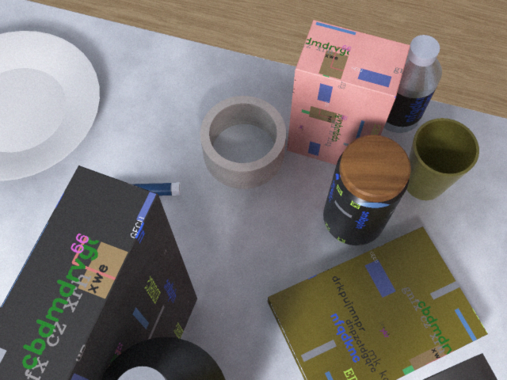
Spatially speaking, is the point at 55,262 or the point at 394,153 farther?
the point at 394,153

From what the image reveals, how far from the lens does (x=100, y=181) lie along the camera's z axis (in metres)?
0.389

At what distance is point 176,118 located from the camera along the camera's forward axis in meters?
0.741

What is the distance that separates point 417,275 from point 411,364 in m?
0.092

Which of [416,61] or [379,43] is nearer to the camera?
[379,43]

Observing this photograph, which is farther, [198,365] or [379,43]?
[379,43]

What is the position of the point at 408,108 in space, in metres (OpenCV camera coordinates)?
(0.173, -0.092, 0.679)

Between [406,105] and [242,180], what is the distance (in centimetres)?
20.1

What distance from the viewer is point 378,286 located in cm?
63.4

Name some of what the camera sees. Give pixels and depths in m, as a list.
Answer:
- box (342, 89): 0.574 m
- cup (441, 155): 0.686 m

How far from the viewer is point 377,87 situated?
1.838ft

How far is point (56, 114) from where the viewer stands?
73.9 centimetres

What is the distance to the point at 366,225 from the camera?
609 mm

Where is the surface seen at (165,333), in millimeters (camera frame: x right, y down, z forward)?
(-80, 132, 556)

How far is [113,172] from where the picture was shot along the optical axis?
0.712 metres

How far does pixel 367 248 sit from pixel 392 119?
156 millimetres

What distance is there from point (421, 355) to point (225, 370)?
0.199 meters

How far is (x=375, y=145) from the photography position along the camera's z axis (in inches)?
22.41
